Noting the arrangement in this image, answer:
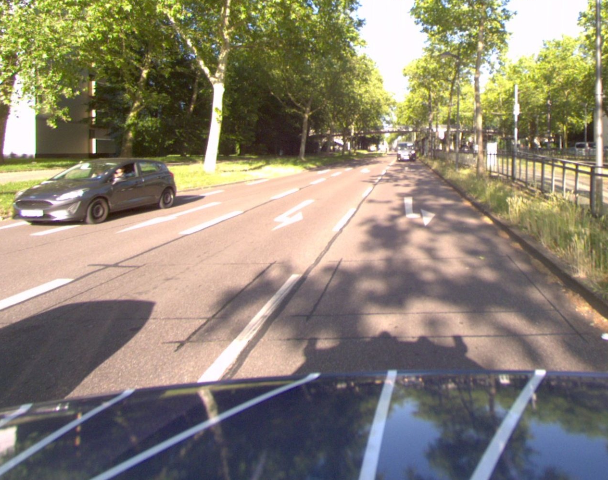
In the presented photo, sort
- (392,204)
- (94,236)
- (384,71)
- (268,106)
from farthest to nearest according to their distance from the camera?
(384,71) → (268,106) → (392,204) → (94,236)

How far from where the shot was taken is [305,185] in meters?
20.8

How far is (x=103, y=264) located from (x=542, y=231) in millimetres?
6839

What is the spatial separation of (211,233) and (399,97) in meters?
55.7

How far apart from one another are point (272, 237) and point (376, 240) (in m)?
2.13

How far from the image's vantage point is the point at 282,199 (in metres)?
15.5

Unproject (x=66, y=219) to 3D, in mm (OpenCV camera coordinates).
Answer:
(-4883, -545, 10591)

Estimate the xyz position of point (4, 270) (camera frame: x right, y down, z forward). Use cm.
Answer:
(-441, 35, 794)

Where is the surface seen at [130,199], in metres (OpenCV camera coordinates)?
(-4.13, -1.09, 11.89)

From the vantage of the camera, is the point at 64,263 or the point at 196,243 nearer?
the point at 64,263

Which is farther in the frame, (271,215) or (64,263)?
(271,215)

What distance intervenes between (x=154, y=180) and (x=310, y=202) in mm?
4438

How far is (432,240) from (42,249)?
7128 mm

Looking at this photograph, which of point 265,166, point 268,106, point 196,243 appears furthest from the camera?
point 268,106

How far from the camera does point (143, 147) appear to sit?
38.0 meters

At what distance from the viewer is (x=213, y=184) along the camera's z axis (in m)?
20.4

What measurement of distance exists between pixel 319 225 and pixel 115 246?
3884 mm

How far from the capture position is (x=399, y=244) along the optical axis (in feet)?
24.9

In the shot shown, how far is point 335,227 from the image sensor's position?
958cm

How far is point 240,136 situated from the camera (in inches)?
1849

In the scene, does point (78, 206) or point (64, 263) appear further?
point (78, 206)

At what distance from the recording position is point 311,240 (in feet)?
28.0

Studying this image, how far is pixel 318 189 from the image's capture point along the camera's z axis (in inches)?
736
